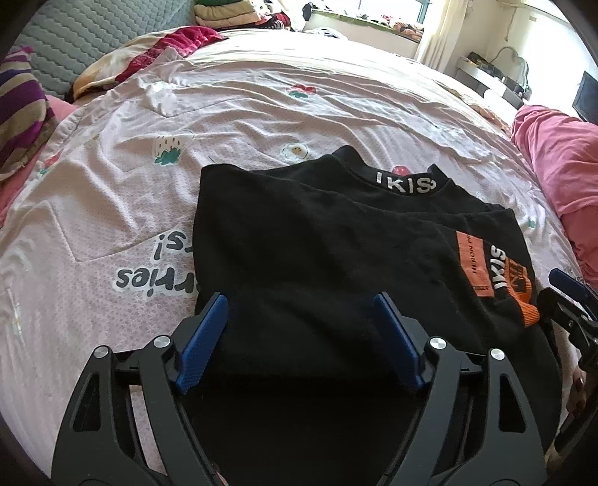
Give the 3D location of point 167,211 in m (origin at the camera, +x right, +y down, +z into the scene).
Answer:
(-0.116, -0.024, 0.180)

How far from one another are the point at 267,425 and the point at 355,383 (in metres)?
0.056

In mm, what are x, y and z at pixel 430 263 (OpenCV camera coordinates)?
(109, 21, 167)

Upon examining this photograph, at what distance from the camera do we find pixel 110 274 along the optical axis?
13.9 centimetres

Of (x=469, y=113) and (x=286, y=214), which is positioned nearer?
(x=286, y=214)

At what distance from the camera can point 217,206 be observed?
6.25 inches

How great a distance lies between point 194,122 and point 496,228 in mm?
421

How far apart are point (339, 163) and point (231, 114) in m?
0.177

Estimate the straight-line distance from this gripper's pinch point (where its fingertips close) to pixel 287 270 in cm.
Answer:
1.9

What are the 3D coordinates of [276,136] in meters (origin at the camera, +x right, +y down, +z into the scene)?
(-0.027, -0.125, 0.263)

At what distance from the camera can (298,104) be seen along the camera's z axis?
1.072ft

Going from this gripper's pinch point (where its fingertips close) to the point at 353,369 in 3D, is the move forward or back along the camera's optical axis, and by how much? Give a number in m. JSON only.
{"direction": "back", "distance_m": 0.021}

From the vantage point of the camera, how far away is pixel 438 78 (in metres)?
0.876

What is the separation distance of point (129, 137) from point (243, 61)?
346 mm

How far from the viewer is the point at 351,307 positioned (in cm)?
12.9

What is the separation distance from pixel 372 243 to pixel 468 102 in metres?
1.042

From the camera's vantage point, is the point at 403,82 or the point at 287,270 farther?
the point at 403,82

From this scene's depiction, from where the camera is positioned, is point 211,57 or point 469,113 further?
point 469,113

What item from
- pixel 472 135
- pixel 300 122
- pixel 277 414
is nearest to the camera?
pixel 277 414

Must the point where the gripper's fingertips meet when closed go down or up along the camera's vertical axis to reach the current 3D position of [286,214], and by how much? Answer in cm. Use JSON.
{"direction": "up", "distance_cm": 5.2}

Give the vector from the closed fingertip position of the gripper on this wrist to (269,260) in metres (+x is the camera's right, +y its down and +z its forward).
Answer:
(-0.018, -0.021, 0.013)

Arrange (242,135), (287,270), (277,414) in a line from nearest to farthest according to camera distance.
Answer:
1. (277,414)
2. (287,270)
3. (242,135)

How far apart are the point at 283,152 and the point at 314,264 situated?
6.20 inches

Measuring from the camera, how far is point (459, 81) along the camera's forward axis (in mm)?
1890

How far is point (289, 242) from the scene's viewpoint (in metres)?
0.151

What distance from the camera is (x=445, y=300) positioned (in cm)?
14.8

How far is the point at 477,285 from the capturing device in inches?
6.38
